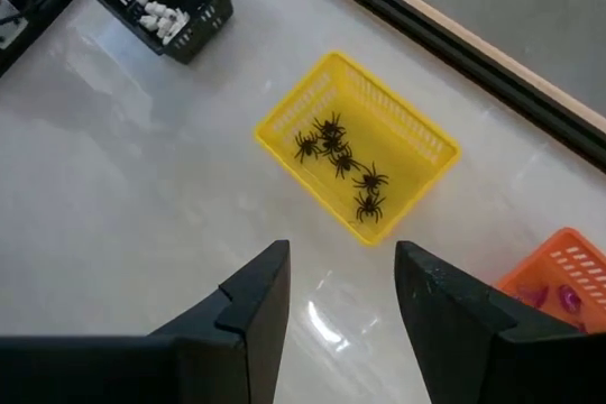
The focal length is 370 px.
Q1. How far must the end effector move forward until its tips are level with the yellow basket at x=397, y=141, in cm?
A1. about 25.8 cm

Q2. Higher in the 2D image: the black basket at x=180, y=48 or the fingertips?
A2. the black basket at x=180, y=48

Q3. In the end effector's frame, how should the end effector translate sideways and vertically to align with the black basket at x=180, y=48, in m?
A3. left 0.166 m and up 0.072 m

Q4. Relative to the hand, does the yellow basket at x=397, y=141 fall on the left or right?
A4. right

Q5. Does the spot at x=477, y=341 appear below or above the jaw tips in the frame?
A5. below

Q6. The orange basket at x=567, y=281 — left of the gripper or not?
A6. no

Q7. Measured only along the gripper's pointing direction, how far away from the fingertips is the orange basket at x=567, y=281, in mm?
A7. about 169 mm

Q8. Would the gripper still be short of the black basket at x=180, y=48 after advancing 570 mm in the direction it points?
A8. no

